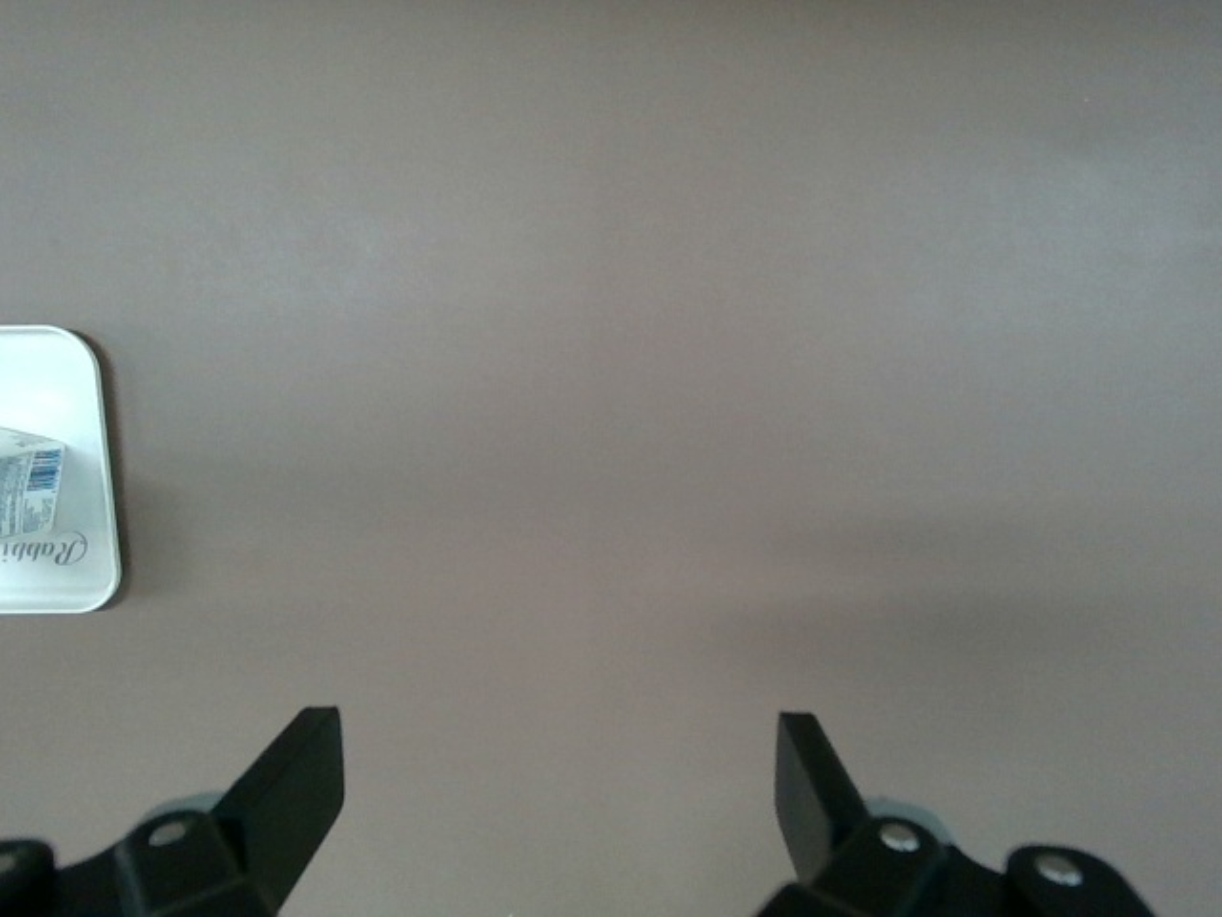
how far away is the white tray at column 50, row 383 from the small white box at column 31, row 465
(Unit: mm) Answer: 62
